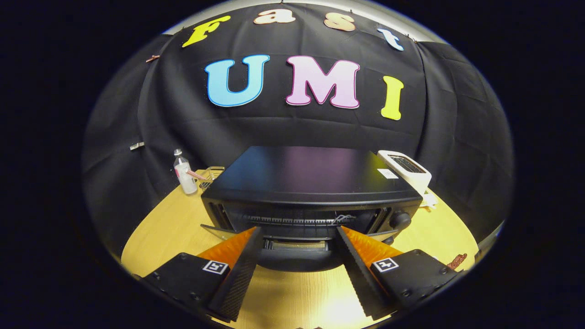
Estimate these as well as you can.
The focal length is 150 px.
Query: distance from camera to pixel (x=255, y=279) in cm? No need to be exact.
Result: 21cm
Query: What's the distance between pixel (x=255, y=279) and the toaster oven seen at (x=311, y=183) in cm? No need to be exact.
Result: 24cm
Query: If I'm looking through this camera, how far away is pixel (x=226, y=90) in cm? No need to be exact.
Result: 55cm
